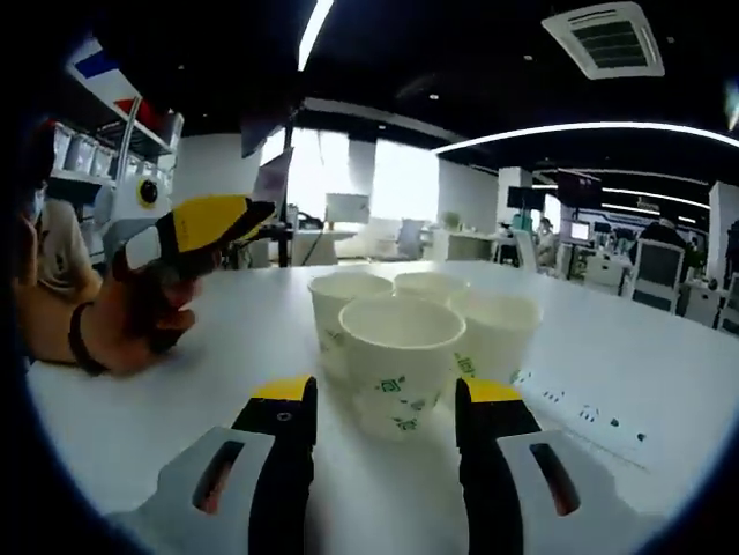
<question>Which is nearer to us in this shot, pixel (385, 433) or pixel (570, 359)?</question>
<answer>Pixel (385, 433)</answer>
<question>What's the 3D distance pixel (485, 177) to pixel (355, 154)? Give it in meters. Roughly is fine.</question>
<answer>3.41 metres</answer>
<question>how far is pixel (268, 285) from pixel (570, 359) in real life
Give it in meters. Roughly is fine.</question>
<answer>0.61 metres</answer>
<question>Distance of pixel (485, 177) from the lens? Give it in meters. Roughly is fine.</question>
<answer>5.57 metres</answer>
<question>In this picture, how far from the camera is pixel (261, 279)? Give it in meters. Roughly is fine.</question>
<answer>0.55 metres</answer>
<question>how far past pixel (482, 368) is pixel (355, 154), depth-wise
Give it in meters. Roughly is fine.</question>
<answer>4.05 metres</answer>
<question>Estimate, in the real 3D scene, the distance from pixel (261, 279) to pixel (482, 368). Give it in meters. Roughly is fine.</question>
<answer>0.53 metres</answer>
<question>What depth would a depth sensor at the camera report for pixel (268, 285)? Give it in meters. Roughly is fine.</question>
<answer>0.52 metres</answer>
